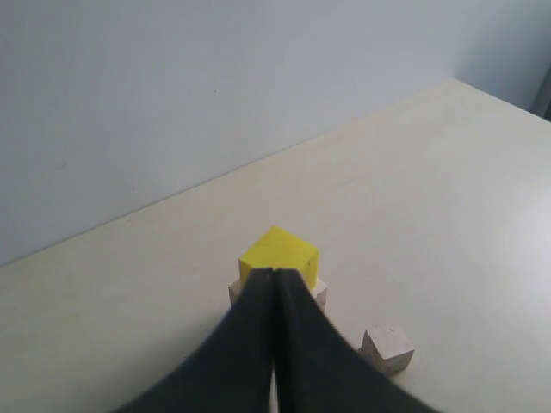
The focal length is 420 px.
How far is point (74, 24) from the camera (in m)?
0.486
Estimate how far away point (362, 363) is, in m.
0.074
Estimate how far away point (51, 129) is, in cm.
53.4
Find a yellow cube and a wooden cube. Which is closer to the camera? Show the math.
Yellow cube: at (278, 249), depth ≈ 42.9 cm
Wooden cube: at (320, 290), depth ≈ 47.7 cm
Compare the depths: 42.9 < 47.7
Closer to the camera: yellow cube
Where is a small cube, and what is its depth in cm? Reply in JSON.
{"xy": [387, 348], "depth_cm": 46.6}
